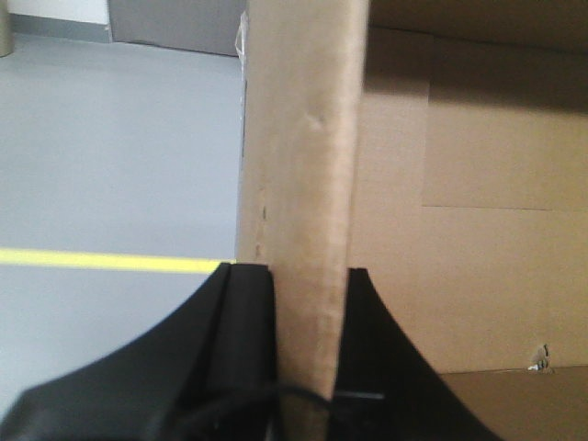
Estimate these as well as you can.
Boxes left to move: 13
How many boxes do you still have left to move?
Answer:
I have 13 boxes left to move.
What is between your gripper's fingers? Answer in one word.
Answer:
Cardboard
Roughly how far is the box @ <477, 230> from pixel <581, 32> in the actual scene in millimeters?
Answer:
roughly 154 mm
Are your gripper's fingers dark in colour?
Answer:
Yes, the gripper's fingers are black.
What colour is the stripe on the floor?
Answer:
Bright yellow
